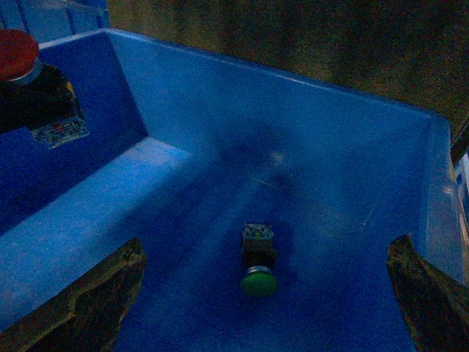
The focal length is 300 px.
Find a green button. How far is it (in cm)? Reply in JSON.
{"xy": [258, 284], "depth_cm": 29.7}
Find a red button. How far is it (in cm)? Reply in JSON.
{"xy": [18, 47], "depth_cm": 17.9}
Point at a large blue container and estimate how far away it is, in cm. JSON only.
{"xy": [206, 143], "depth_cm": 45.4}
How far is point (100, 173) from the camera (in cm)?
44.0
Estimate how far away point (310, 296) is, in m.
0.313
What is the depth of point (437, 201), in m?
0.196
